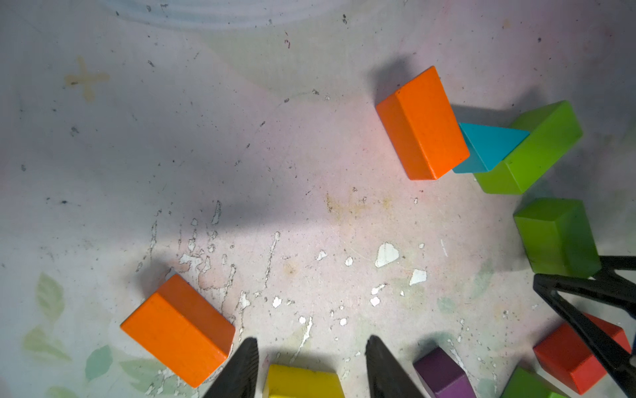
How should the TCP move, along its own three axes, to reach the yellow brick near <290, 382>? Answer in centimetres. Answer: 1.7 left / 9.5 down / 3.2 forward
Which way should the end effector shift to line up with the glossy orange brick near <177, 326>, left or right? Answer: left
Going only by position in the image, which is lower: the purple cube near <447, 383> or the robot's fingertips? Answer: the purple cube near <447, 383>
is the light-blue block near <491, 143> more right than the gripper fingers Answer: yes
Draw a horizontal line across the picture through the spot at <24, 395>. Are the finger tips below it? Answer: no
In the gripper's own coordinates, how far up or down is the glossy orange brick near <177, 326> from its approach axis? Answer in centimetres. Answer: 3.3 down
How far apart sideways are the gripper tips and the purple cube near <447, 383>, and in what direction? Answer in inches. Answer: 4.1 right
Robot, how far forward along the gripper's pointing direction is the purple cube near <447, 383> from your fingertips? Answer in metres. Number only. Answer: 0.034
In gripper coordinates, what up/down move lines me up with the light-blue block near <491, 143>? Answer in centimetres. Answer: 5.8 up
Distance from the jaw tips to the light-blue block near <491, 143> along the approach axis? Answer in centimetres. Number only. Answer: 8.9
